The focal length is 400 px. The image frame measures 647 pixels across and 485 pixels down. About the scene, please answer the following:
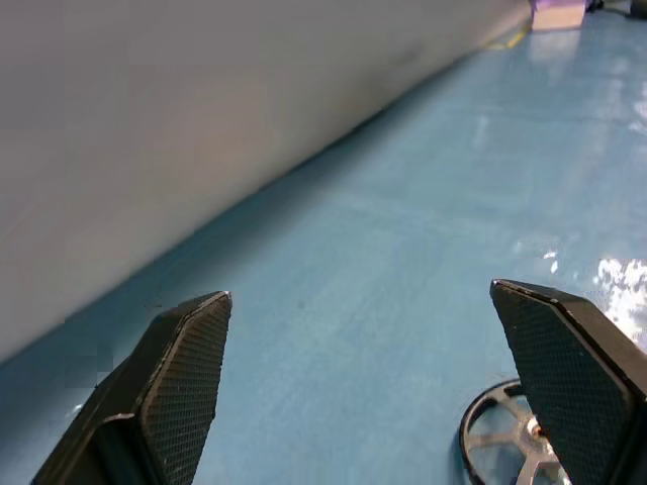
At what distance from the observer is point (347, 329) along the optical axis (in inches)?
12.38

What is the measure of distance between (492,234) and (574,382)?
0.32 meters

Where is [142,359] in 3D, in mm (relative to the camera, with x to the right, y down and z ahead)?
(-32, 20, 70)

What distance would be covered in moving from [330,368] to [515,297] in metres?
0.22

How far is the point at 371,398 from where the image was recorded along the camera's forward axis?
10.54 inches

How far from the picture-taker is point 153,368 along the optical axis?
67 mm

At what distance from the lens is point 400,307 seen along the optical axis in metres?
0.32

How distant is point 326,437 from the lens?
253 millimetres

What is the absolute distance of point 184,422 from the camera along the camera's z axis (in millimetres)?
74

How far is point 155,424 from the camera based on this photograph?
0.209 feet

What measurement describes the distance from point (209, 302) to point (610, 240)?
1.195 ft

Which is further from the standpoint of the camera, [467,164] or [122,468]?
[467,164]

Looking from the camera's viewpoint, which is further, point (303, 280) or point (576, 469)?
point (303, 280)

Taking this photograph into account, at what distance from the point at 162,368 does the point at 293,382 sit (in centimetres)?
23.3

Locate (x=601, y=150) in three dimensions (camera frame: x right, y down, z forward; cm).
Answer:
(31.3, -10.8, 44.1)

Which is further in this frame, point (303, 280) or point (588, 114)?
point (588, 114)

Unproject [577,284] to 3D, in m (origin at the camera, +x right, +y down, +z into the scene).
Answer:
(0.199, 0.031, 0.307)

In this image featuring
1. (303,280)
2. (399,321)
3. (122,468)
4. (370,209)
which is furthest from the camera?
(370,209)

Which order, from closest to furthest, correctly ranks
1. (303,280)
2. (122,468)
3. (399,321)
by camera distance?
(122,468)
(399,321)
(303,280)

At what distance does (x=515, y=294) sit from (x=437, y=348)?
8.16 inches

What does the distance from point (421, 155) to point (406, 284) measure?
0.723ft

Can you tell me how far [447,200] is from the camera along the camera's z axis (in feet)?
1.37

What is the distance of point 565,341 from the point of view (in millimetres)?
74
